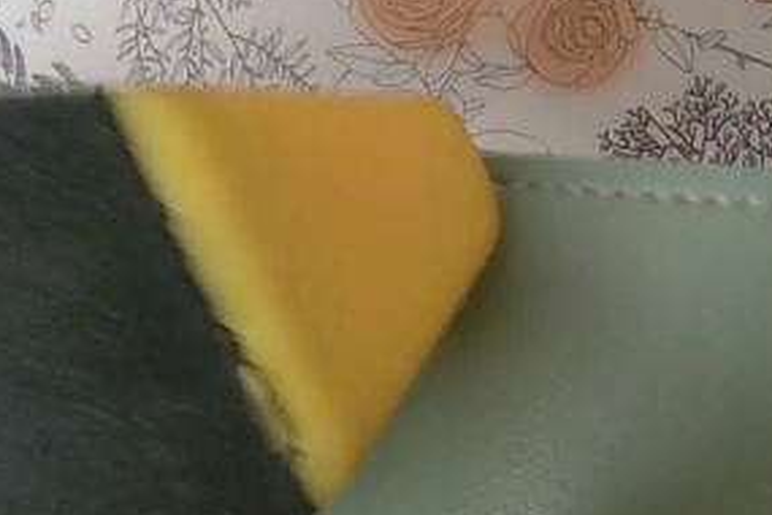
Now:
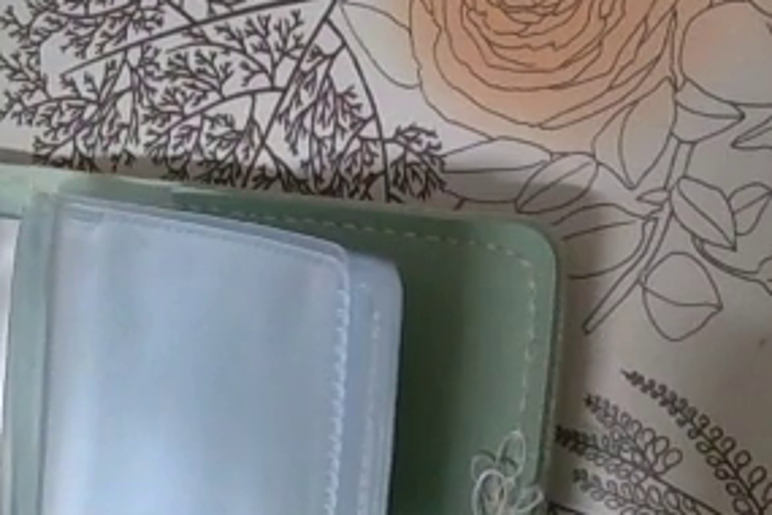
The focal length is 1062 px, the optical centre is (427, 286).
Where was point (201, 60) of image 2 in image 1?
hidden
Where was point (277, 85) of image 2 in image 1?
out of view
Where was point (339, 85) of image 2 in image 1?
out of view
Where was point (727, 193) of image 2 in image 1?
out of view
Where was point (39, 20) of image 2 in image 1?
hidden
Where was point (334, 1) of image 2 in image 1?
out of view
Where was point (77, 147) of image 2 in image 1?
hidden
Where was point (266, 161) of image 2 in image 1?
out of view
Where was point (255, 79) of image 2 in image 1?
out of view
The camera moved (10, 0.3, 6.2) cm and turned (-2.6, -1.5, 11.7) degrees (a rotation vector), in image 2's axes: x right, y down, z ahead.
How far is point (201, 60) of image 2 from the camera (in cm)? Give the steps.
Match in image 1: hidden, so can't triangulate
Depth by eye ≈ 14.8 cm
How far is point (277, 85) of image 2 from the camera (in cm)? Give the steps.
Match in image 1: out of view, so can't triangulate
Depth by eye ≈ 14.3 cm
